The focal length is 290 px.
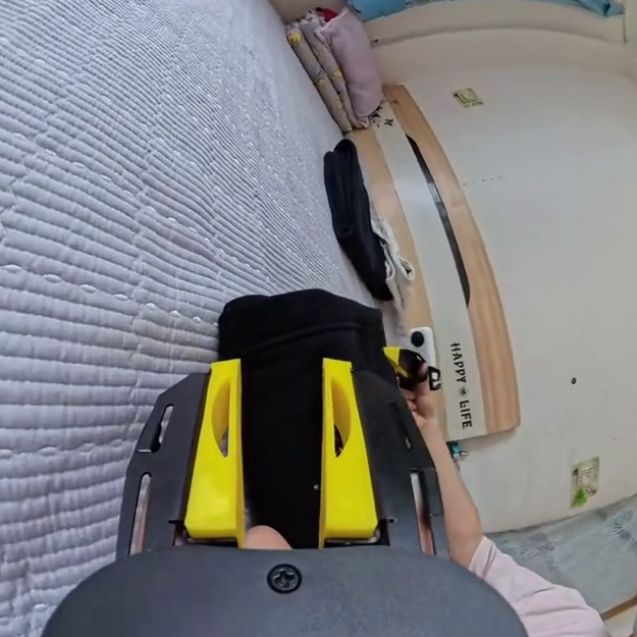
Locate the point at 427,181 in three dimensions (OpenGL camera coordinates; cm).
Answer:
(65.6, 82.1, -157.2)

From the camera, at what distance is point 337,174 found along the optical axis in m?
0.85

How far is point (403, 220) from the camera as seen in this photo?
5.097 feet

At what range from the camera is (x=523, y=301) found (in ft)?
4.29

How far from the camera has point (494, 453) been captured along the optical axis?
4.068ft

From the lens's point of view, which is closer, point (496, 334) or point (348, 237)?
point (348, 237)

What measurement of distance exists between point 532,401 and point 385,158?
5.297 feet

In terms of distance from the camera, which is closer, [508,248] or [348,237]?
[348,237]

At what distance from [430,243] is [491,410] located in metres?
0.92

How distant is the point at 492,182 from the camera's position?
57.30 inches

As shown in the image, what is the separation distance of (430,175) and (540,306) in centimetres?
96.1

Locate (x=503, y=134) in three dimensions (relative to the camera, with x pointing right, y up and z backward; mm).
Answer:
(1210, 1215, -1452)

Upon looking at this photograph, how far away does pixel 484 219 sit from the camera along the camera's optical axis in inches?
56.90

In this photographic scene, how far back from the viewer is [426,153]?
1.61m

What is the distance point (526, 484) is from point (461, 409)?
609 mm

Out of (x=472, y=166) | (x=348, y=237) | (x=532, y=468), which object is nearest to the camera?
(x=348, y=237)

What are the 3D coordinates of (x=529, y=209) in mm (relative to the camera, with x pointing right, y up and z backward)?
(1201, 646, -1347)

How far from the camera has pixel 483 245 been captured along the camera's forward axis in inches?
56.06

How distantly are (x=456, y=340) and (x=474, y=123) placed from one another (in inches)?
58.07

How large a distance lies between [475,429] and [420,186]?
4.485 ft

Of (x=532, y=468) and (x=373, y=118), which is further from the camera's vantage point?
(x=373, y=118)

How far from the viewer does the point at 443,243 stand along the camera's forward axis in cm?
147.7

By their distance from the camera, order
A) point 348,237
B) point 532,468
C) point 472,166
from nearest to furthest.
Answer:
point 348,237
point 532,468
point 472,166
